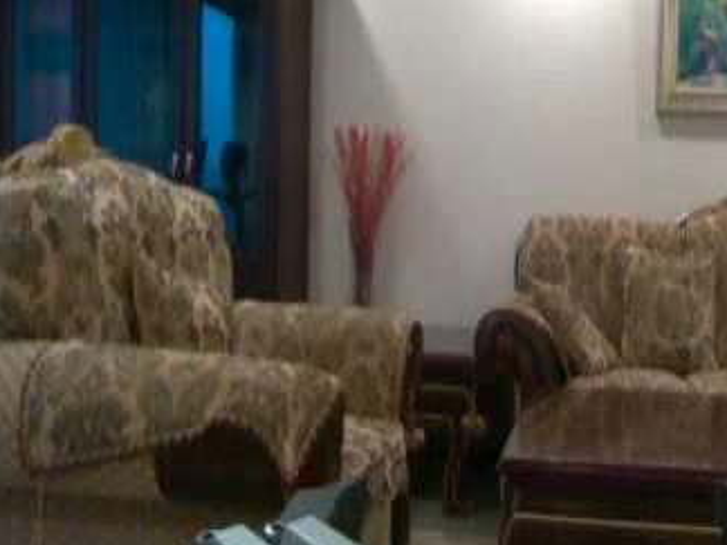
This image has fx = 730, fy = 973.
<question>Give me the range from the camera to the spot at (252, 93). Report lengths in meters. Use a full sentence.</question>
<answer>From where the picture was taken, the spot at (252, 93) is about 3.68 m away.</answer>
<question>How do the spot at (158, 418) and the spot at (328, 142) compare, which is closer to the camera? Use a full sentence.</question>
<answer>Of the two, the spot at (158, 418) and the spot at (328, 142), the one nearest the camera is the spot at (158, 418).</answer>
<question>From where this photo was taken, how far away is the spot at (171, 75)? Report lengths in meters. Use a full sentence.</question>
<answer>In camera coordinates, the spot at (171, 75) has a depth of 3.74 m.</answer>
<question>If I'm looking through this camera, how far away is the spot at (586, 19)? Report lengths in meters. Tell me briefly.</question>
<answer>The depth of the spot at (586, 19) is 3.49 m.</answer>
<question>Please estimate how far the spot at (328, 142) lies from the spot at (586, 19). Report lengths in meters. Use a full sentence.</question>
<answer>Measured in 3D, the distance from the spot at (328, 142) to the spot at (586, 19) is 1.42 m.</answer>
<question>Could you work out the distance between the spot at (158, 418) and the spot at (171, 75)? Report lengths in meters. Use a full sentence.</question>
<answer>The real-world distance between the spot at (158, 418) and the spot at (171, 75) is approximately 2.48 m.</answer>
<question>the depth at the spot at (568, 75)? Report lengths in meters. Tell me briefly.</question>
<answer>The camera depth at the spot at (568, 75) is 3.52 m.</answer>
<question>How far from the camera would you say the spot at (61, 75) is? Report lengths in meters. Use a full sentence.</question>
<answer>The estimated depth of the spot at (61, 75) from the camera is 3.92 m.</answer>
